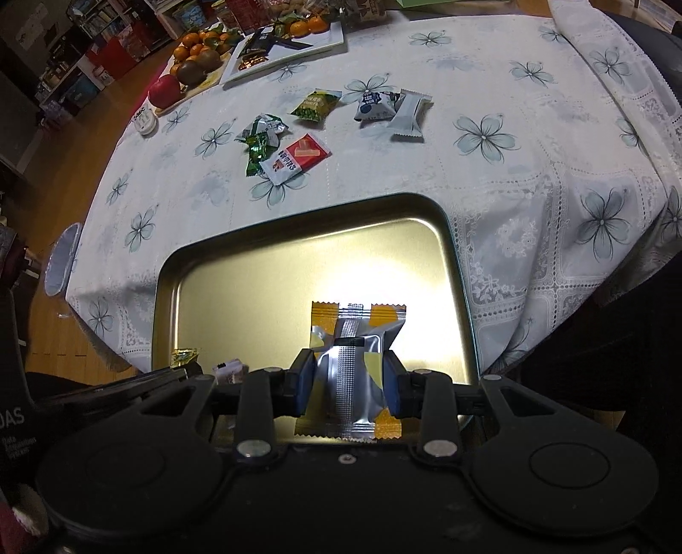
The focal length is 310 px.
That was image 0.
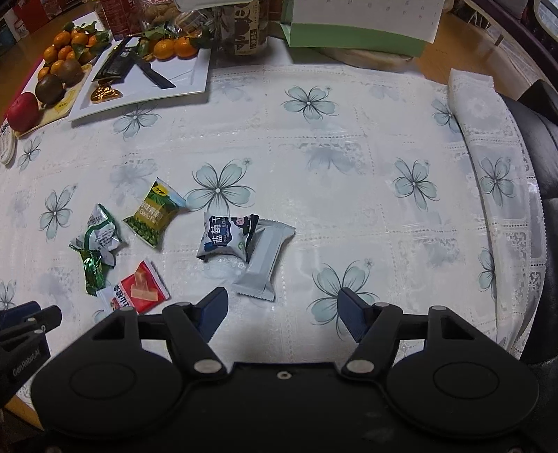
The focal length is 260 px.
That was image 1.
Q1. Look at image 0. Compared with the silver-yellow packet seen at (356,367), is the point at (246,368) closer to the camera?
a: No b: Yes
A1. a

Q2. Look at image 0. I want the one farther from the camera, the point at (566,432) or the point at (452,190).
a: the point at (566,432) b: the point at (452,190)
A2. b

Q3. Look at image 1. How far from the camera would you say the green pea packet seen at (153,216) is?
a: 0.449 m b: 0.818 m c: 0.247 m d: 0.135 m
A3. c

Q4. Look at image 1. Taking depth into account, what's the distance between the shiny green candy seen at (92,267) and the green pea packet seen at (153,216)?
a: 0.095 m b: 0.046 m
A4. a

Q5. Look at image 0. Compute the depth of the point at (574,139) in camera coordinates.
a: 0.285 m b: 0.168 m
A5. a

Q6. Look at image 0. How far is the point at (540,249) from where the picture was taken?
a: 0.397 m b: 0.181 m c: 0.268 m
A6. c

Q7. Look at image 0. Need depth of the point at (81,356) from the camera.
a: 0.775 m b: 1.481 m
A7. a

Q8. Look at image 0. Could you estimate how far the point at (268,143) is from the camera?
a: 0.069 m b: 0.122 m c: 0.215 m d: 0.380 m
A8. d

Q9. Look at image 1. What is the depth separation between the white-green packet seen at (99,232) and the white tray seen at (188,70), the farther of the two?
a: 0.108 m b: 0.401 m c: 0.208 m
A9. a

